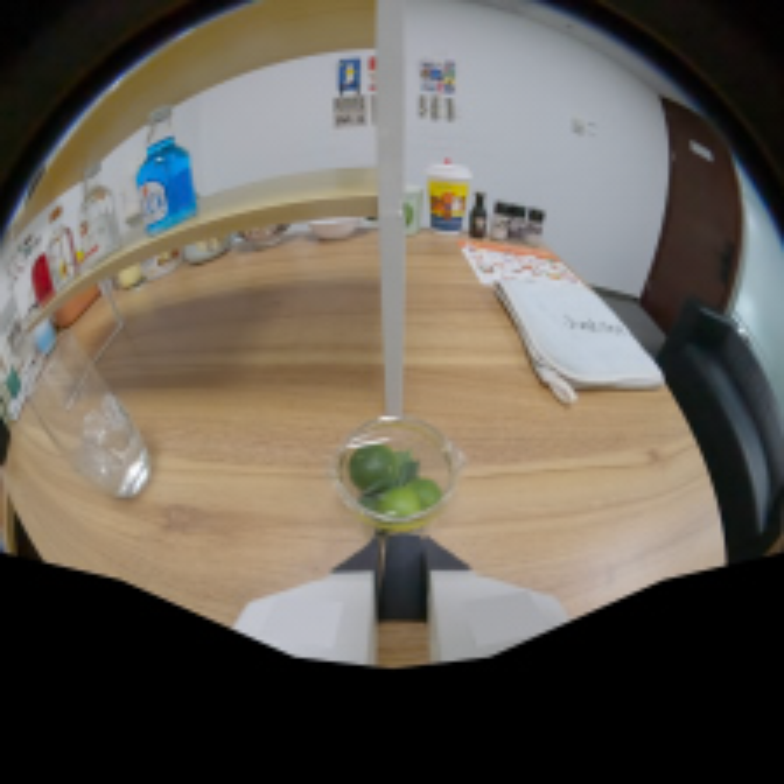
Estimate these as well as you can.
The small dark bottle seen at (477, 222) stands 3.4 inches high.
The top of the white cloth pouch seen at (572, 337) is 0.8 inches above the table.
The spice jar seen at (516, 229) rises 2.9 inches from the table.
